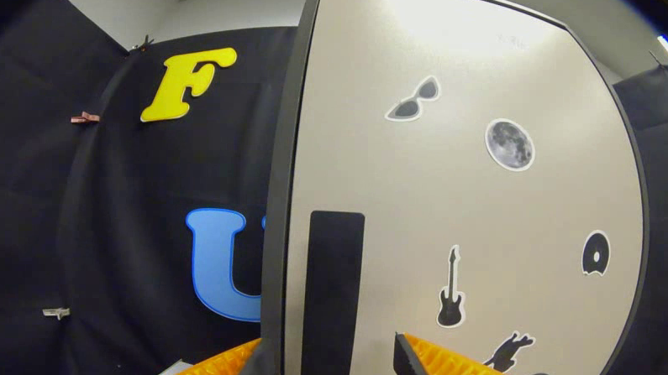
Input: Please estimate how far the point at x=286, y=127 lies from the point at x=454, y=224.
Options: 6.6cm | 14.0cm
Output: 14.0cm
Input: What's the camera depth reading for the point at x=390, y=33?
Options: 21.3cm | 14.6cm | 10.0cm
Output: 21.3cm
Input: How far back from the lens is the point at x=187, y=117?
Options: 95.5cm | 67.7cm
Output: 67.7cm
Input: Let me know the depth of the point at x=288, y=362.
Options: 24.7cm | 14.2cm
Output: 14.2cm
